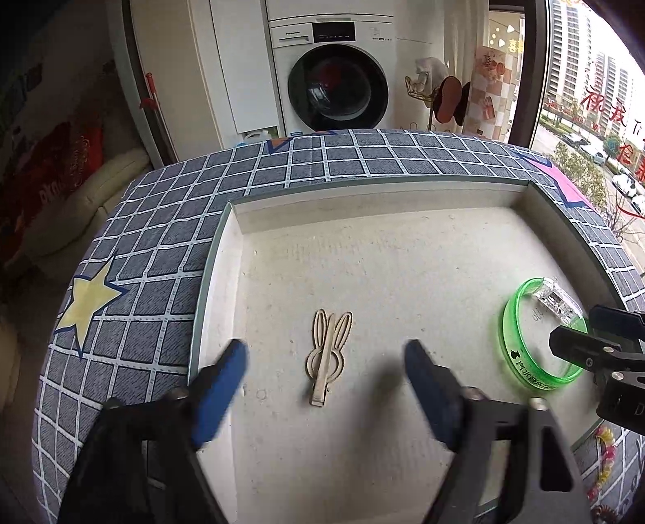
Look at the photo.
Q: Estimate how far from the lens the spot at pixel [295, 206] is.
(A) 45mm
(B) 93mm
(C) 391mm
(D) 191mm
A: D
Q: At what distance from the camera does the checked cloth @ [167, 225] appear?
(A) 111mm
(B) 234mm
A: B
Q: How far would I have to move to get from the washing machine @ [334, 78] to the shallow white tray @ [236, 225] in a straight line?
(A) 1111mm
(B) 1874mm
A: A
